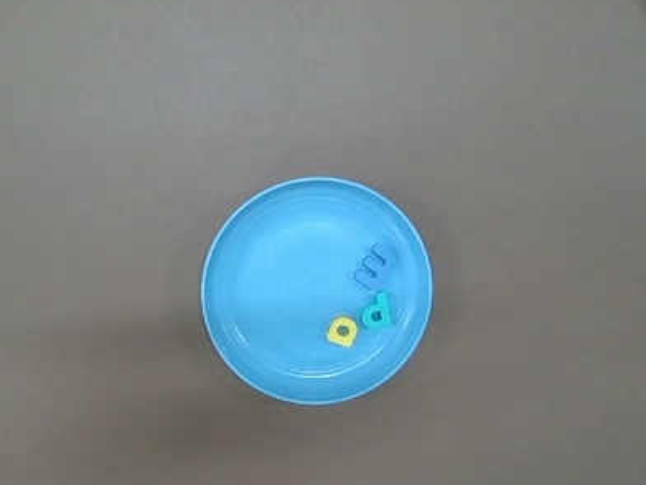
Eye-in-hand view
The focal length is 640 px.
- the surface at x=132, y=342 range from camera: 21.8 inches
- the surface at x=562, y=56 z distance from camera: 22.6 inches
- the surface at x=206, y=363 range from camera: 22.2 inches
